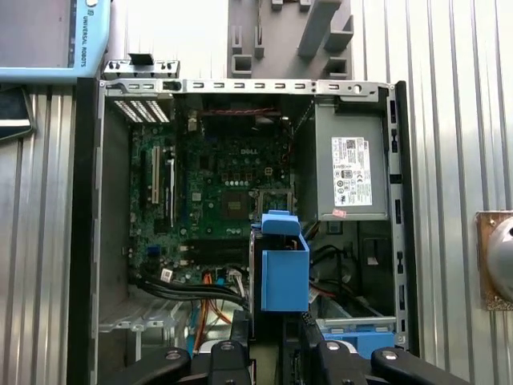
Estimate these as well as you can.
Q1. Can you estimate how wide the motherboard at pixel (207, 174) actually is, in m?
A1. Approximately 0.25 metres.

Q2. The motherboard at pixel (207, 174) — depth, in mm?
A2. Depth: 488 millimetres.

